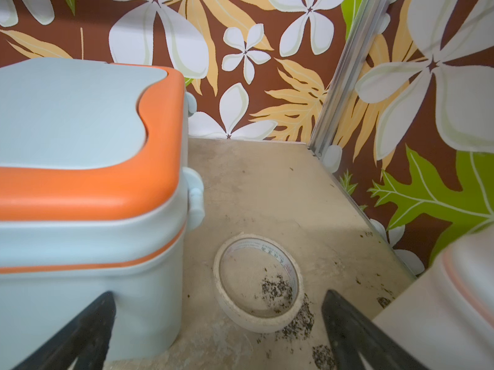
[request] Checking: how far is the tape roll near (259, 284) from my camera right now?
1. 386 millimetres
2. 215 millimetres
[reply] 2.
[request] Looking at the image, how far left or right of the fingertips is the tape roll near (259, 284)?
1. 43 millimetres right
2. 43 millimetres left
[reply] 1.
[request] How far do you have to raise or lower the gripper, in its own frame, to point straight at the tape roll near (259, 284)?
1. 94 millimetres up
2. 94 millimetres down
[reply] 2.
